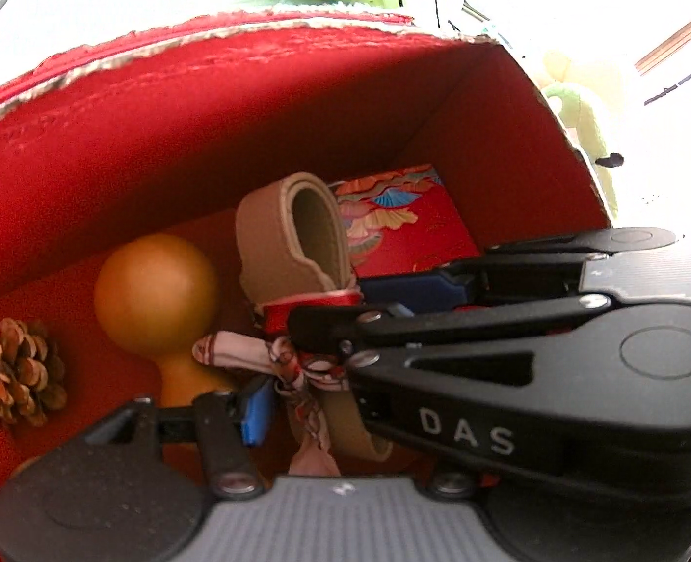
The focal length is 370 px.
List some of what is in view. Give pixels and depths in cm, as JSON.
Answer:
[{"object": "plush toys", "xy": [576, 107], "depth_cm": 21.4}]

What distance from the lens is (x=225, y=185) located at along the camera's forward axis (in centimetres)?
18.2

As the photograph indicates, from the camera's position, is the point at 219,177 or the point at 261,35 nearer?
the point at 261,35

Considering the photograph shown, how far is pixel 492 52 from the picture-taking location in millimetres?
145

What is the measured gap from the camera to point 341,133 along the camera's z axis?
0.596 feet

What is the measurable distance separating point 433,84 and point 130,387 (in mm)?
223

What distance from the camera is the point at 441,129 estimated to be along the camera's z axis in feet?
0.651

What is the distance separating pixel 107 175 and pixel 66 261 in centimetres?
7.8

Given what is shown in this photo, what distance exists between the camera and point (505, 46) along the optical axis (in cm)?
13.9

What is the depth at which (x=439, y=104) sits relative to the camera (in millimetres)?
187

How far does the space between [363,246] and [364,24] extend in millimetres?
105

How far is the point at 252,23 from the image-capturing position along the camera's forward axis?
0.298ft

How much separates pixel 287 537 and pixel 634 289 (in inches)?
3.68

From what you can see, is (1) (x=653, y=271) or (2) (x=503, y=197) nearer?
(1) (x=653, y=271)

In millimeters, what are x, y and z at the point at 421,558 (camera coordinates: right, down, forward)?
(11, 40, 41)

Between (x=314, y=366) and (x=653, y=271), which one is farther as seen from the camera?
(x=314, y=366)

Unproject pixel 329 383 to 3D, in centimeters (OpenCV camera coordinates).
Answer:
(-0.6, 3.8, 13.1)

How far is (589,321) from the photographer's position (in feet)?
0.228
